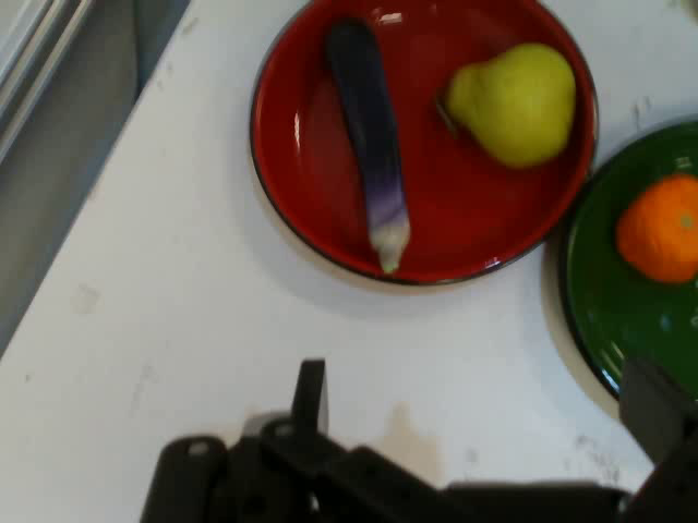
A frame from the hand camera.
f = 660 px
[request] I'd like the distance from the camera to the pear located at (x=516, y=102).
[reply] The depth is 430 millimeters.
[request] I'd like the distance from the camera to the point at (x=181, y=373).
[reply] The depth is 479 millimeters.
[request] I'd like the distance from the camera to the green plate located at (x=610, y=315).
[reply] The depth is 454 millimeters.
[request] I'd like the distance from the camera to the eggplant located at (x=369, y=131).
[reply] The depth is 468 millimeters.
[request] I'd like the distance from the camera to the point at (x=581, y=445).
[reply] The depth is 442 millimeters.
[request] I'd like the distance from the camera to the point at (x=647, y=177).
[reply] The depth is 459 millimeters.
